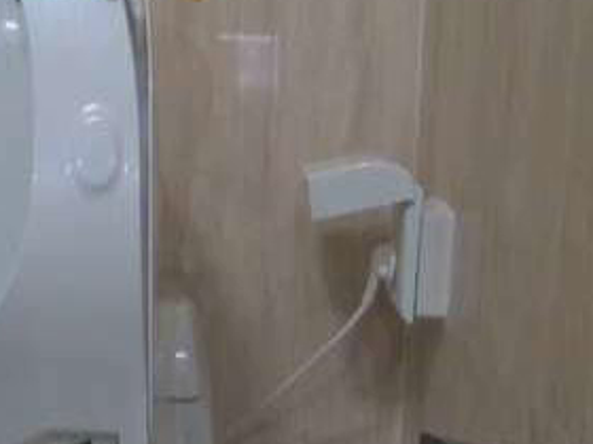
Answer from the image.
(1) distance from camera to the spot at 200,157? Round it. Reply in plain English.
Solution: Measured from the camera, the spot at 200,157 is 86 centimetres away.
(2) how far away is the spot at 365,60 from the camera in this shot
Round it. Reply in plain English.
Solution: The range from the camera to the spot at 365,60 is 87 centimetres.
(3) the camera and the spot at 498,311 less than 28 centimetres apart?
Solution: No
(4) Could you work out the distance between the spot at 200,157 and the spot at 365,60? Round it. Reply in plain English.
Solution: The distance of the spot at 200,157 from the spot at 365,60 is about 22 centimetres.
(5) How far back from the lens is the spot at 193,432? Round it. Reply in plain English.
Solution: The estimated depth of the spot at 193,432 from the camera is 68 centimetres.
